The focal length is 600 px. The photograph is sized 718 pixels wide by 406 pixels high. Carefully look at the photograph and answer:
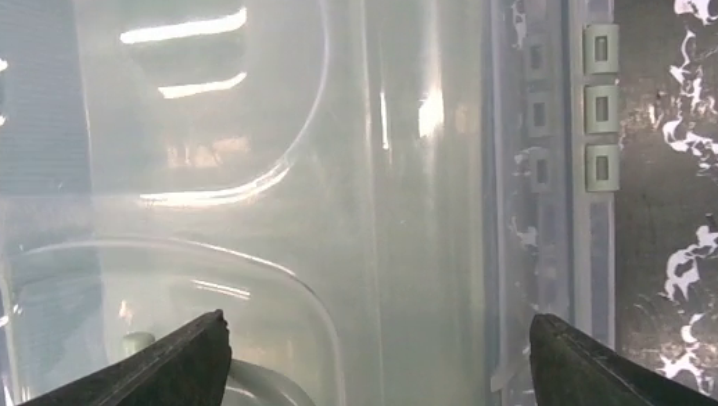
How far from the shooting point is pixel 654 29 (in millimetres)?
307

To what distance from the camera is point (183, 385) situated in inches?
4.48

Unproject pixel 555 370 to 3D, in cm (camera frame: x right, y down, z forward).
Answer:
(4.1, 3.5, 12.2)

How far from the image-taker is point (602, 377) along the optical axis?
9.7cm

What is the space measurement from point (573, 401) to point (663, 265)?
0.23 m

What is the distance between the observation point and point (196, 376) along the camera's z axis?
0.12 metres

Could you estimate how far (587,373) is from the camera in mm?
103

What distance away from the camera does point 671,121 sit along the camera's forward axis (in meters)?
0.31

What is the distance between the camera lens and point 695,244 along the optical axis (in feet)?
1.00

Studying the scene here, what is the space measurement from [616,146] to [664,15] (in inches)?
2.71

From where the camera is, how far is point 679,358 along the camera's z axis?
31.0 centimetres

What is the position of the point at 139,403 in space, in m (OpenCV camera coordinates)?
(-0.035, 0.032, 0.094)

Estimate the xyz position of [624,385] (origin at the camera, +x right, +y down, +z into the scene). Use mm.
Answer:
(42, 29, 92)

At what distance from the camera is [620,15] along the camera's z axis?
0.31 meters
